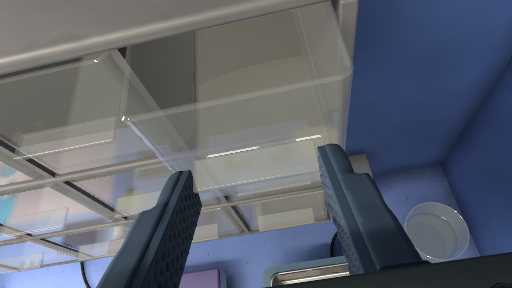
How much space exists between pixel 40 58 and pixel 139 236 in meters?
0.09

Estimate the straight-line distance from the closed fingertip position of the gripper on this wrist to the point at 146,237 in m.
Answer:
0.06

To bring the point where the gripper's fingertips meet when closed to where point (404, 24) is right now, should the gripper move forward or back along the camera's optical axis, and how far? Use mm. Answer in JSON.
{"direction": "forward", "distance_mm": 201}

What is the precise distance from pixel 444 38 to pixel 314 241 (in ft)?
1.38

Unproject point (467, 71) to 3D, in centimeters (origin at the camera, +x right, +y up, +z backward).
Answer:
(27.3, 9.3, -43.2)

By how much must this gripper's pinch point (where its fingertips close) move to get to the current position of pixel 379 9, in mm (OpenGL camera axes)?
(122, 149, -181)

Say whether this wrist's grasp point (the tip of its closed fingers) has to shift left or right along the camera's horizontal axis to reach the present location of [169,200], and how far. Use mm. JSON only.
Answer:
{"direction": "left", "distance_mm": 34}

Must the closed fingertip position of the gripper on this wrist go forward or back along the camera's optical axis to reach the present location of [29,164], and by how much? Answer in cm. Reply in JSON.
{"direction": "forward", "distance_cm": 5.8}

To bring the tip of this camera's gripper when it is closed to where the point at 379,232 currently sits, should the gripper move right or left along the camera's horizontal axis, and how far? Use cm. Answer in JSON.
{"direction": "right", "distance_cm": 3.2}

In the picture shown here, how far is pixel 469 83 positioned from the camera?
454 millimetres

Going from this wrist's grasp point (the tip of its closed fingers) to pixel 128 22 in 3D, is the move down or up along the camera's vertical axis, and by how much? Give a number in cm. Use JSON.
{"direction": "up", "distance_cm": 6.4}

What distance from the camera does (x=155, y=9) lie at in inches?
5.36

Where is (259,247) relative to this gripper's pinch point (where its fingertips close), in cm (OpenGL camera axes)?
(0.6, -18.8, -50.6)

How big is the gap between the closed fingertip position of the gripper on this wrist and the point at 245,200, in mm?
153

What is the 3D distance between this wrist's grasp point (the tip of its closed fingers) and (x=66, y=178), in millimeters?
150

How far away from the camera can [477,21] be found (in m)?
0.36

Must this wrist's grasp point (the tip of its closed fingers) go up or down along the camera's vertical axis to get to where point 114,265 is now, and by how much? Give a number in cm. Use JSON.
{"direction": "down", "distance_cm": 2.1}

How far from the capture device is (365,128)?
1.722 feet

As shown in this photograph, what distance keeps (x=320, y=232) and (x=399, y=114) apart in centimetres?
27.8

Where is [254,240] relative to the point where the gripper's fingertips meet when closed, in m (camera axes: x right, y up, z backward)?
(-0.003, -0.177, -0.514)
